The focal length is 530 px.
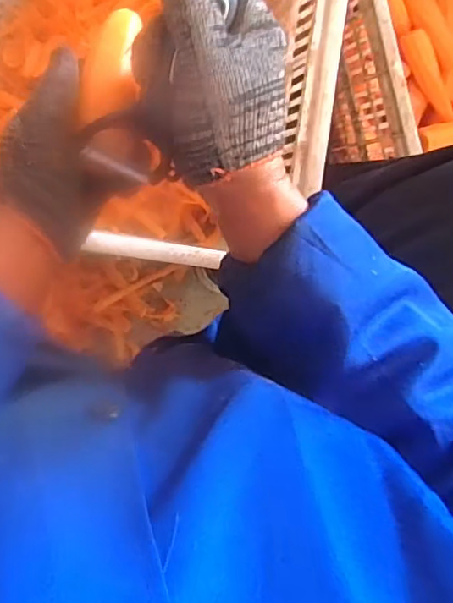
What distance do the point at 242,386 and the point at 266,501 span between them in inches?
2.90

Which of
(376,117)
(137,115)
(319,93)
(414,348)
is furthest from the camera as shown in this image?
(376,117)

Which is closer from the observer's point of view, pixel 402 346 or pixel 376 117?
pixel 402 346

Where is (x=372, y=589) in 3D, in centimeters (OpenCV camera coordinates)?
(4.4, 9.3, 21.6)

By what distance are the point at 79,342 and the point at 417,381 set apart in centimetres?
57.9

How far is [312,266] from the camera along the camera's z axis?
0.321 m

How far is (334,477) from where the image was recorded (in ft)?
0.856

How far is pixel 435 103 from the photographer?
0.847 metres

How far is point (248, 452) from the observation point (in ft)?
0.882

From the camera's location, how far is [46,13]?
70.1 centimetres

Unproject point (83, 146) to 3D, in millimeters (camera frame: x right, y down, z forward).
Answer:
(-93, -102, 320)

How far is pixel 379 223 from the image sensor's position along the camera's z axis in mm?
484

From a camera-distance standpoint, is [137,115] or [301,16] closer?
[137,115]

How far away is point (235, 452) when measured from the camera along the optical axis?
0.268 meters

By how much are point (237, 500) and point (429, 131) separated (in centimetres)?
72.0

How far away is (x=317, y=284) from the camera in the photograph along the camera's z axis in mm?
323

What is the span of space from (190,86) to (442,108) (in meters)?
0.685

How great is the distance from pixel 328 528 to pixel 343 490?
0.023 metres

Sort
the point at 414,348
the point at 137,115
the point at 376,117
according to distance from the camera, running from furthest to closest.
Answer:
the point at 376,117
the point at 414,348
the point at 137,115

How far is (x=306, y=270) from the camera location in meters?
0.322

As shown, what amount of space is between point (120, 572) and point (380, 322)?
0.203m

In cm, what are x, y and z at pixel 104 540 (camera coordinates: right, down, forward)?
(-5.1, 9.1, 22.3)
